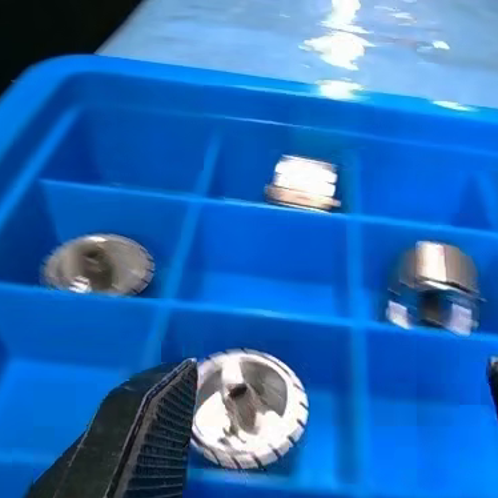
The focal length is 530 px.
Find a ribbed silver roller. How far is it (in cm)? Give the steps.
Pixel: (104, 262)
Edge pixels: (44, 264), (153, 264)
Apparent size = 153 - 44 = 109 px
Real size: about 3.3 cm
Depth = focal length * real size / apparent size = 530 * 3.3 / 109 = 16.0 cm
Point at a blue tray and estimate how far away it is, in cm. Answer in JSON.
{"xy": [95, 147], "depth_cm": 19.7}
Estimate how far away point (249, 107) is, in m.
0.188
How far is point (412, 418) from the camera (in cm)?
15.8
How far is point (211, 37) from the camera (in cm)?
35.6
